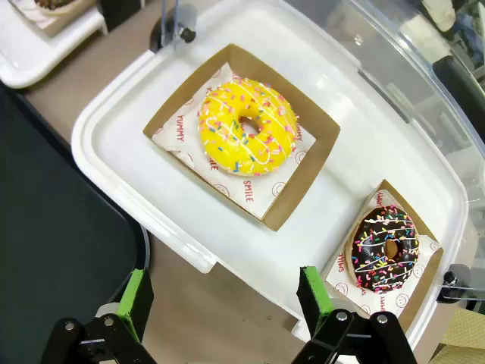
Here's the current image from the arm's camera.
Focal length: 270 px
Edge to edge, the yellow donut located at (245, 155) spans 9.0 cm.
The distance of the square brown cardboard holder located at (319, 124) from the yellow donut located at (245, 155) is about 9.5 cm.
